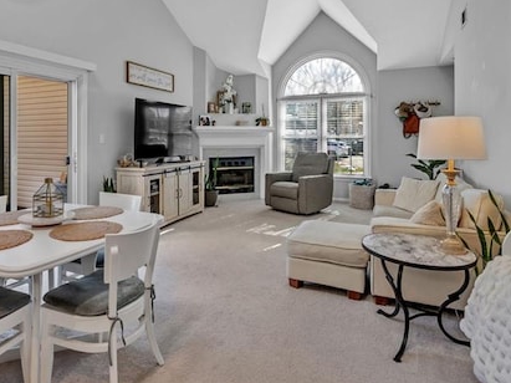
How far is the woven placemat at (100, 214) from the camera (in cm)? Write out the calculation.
Edges: (71, 214), (123, 210)
Physical size ≈ 34.9 cm
Size in the image = √((123 - 71)² + (214 - 210)²) = 52 px
Focal length ≈ 350 px
Distance = focal length · physical size / size in the image = 350 · 34.9 / 52 = 234.9 cm
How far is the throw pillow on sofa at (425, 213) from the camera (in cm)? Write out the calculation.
Edges: (409, 219), (444, 219)
Physical size ≈ 24.8 cm
Size in the image = 444 - 409 = 35 px
Distance = focal length · physical size / size in the image = 350 · 24.8 / 35 = 248.0 cm
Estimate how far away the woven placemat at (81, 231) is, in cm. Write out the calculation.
Edges: (49, 233), (122, 229)
Physical size ≈ 39.1 cm
Size in the image = √((122 - 49)² + (233 - 229)²) = 73 px
Distance = focal length · physical size / size in the image = 350 · 39.1 / 73 = 187.5 cm
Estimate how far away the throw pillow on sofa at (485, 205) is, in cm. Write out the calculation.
Edges: (463, 208), (504, 208)
Physical size ≈ 26.6 cm
Size in the image = 504 - 463 = 41 px
Distance = focal length · physical size / size in the image = 350 · 26.6 / 41 = 227.1 cm
